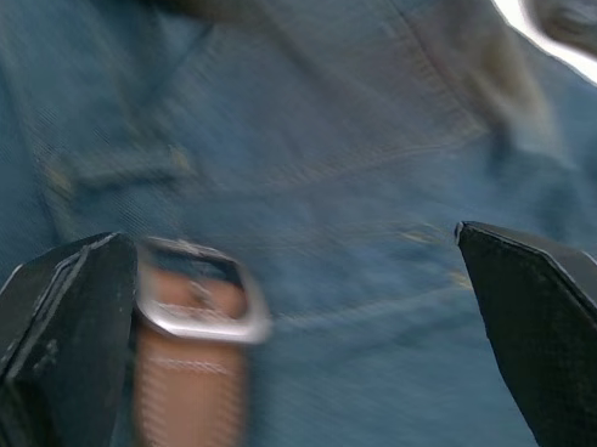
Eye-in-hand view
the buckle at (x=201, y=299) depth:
6.3 inches
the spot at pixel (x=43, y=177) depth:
6.6 inches
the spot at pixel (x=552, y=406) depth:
3.0 inches
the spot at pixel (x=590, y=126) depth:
14.0 inches
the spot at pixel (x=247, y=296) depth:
6.8 inches
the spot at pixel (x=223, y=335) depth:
6.0 inches
